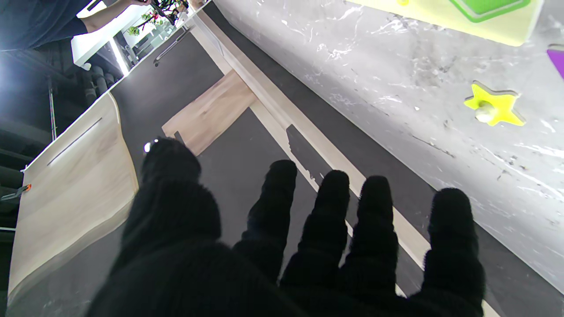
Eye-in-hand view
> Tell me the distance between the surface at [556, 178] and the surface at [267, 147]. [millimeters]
~507 millimeters
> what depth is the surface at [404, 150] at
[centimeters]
~35.2 centimeters
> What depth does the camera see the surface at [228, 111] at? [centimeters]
~71.1 centimeters
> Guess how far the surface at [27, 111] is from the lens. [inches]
~66.9 inches
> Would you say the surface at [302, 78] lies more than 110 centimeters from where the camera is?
no
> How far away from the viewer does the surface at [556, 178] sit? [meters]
~0.173 meters
